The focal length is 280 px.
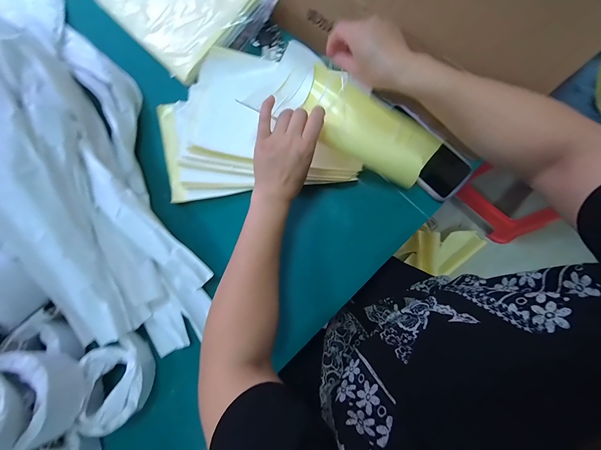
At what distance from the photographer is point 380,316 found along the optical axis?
457 mm

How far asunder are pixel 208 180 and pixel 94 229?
163 mm

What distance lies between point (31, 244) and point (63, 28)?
17.06 inches

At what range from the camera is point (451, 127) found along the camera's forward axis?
35.2cm

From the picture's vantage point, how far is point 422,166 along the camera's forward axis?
41.2 centimetres

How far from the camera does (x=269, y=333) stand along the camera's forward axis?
301mm

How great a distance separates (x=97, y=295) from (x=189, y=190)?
185mm

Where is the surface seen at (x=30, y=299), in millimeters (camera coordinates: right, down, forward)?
(-341, 94, 349)

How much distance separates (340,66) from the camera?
0.405 metres

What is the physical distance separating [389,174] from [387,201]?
42 millimetres

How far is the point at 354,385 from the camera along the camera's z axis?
0.832 ft

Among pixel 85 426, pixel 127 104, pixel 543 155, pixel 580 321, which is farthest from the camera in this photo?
pixel 127 104

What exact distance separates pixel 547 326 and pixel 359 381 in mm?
153

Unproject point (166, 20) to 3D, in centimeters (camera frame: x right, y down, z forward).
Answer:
(-23.4, -35.8, 48.3)

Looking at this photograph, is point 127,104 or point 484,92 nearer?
point 484,92

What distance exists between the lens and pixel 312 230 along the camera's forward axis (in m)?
0.437

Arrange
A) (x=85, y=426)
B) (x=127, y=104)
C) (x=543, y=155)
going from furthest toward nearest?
(x=127, y=104) → (x=85, y=426) → (x=543, y=155)

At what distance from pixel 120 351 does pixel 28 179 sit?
0.233 m

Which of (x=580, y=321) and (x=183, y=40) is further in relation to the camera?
(x=183, y=40)

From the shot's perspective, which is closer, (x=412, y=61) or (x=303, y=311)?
(x=412, y=61)

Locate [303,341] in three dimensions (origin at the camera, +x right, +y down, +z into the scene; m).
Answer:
(0.004, 0.173, 0.410)

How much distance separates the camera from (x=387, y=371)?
24.6cm

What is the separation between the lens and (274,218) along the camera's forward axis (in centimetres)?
34.1
